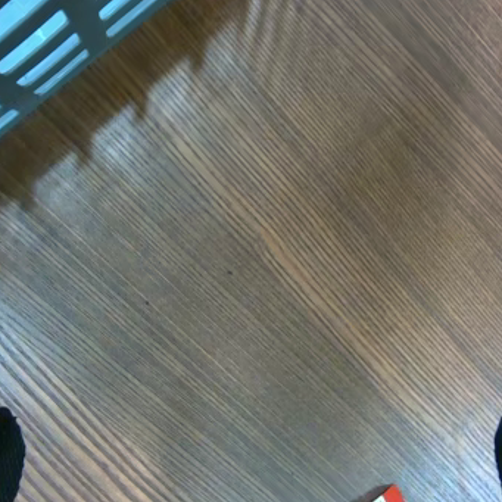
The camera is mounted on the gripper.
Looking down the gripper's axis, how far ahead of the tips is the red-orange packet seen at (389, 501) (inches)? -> It's 4.6 in.
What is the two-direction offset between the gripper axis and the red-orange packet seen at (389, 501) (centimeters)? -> The gripper should go 7.3 cm right and 17.1 cm down.
